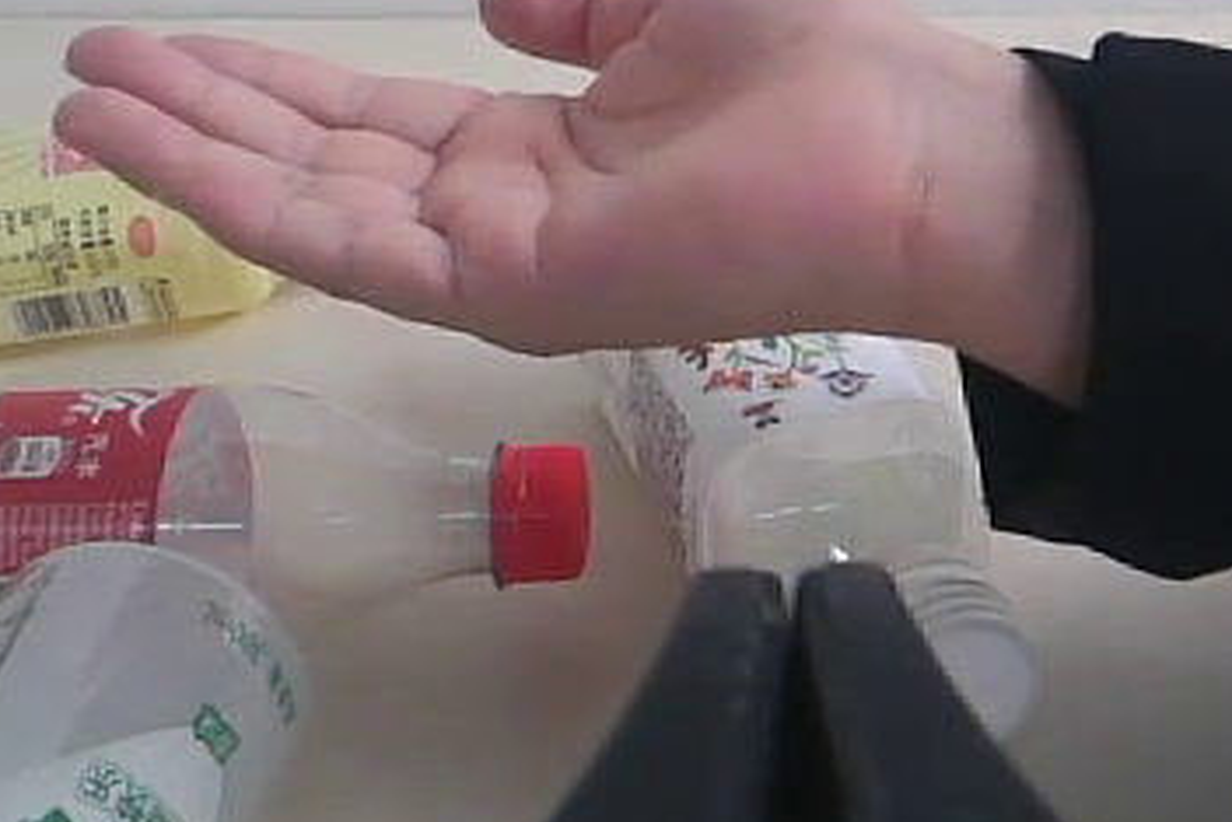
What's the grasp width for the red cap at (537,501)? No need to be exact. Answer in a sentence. The width across the red cap at (537,501) works out to 2 cm.
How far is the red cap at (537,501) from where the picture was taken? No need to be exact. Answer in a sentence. The scene depth at the red cap at (537,501) is 36 cm.
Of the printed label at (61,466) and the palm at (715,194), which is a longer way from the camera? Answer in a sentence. Of the printed label at (61,466) and the palm at (715,194), the one farther from the camera is the printed label.
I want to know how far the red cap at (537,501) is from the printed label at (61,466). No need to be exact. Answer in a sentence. The Euclidean distance from the red cap at (537,501) to the printed label at (61,466) measures 10 cm.
